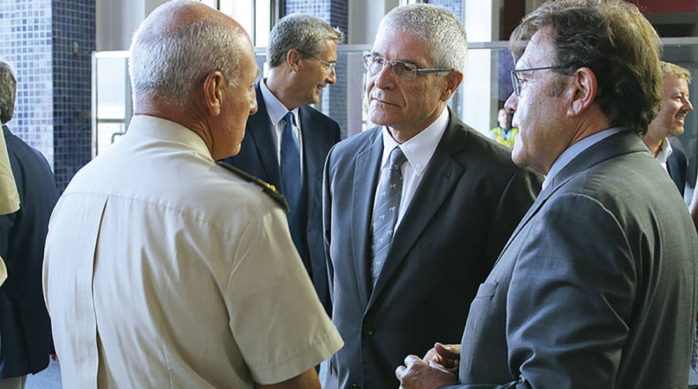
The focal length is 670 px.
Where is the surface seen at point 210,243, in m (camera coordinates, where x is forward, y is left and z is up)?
(1.16, 0.24, -0.08)

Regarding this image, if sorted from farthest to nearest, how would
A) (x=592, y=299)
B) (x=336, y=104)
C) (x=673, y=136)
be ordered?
(x=336, y=104), (x=673, y=136), (x=592, y=299)

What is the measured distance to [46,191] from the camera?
3.17 meters

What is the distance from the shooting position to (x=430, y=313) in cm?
188

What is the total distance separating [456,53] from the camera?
2.09 metres

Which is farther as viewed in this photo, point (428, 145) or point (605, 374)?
point (428, 145)

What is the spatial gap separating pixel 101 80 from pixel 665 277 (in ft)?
13.4

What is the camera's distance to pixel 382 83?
6.66 ft

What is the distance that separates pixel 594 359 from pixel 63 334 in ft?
3.25

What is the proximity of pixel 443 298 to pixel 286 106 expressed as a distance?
63.7 inches

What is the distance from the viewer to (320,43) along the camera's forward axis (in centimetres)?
333

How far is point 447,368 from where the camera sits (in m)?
1.57

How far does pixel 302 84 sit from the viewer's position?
3.23 meters

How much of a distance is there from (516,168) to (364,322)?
63cm

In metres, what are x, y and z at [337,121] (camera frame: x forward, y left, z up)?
(4.20, 0.07, 0.46)

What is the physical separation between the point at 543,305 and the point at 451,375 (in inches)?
15.6

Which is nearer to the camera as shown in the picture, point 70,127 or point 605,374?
point 605,374

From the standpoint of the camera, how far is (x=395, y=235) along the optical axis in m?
1.89

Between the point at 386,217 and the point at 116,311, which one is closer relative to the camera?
the point at 116,311

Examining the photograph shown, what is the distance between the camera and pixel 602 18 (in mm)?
1336

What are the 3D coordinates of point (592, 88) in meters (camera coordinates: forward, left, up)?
(1.32, -0.48, 0.21)

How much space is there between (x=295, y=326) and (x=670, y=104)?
2.88 meters

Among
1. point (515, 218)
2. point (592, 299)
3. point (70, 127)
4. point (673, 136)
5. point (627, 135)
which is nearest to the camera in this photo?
point (592, 299)
